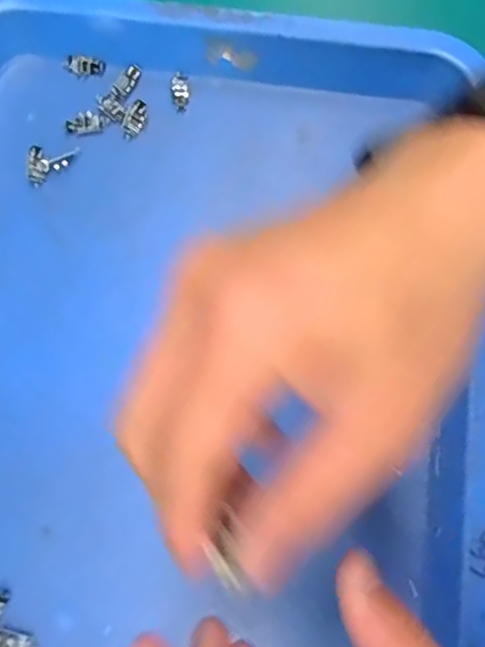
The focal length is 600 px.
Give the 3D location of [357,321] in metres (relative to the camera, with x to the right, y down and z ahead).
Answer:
(0.030, -0.001, 0.156)

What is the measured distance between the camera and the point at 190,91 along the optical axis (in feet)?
1.258

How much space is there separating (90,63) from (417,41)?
0.208 meters

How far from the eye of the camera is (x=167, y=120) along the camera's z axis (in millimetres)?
381

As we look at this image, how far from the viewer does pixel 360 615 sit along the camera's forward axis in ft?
0.619

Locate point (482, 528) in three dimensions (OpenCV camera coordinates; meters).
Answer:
(0.116, 0.099, 0.292)

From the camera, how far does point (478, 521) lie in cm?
29.3

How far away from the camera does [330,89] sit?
37.8 centimetres

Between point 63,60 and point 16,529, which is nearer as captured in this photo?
point 16,529

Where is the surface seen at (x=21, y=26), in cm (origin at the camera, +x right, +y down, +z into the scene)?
(-13.8, -18.6, 37.5)

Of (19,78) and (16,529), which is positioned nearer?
(16,529)

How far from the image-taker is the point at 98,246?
369 mm

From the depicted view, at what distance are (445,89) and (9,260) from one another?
28.1cm

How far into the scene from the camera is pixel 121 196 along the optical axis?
1.232ft

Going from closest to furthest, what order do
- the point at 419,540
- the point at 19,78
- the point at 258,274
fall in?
the point at 258,274 < the point at 419,540 < the point at 19,78

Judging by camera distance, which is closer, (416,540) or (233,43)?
(416,540)

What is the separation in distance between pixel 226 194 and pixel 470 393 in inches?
7.36

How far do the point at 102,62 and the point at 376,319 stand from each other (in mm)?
316

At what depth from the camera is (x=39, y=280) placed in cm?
36.1

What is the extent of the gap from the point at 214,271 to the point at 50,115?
0.902 feet

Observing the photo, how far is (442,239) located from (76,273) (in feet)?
0.827

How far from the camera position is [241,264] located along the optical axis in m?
0.165

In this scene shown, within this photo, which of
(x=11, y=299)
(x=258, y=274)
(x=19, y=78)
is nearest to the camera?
(x=258, y=274)
